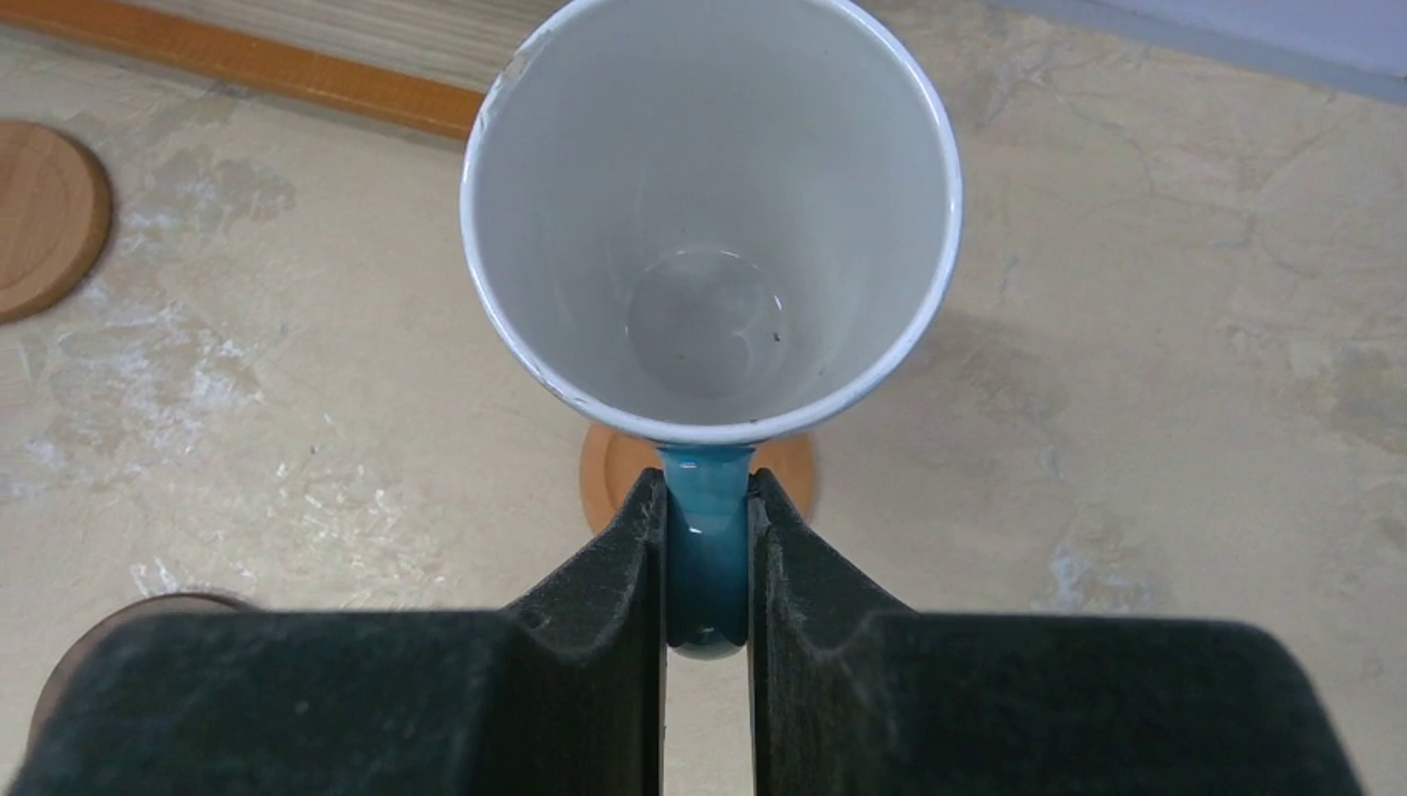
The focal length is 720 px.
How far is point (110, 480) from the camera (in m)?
0.273
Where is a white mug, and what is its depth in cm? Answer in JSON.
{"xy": [710, 189], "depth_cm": 16.0}
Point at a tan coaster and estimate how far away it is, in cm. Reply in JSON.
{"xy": [55, 198], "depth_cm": 29.2}
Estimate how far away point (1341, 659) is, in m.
0.277
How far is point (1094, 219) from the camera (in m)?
0.315
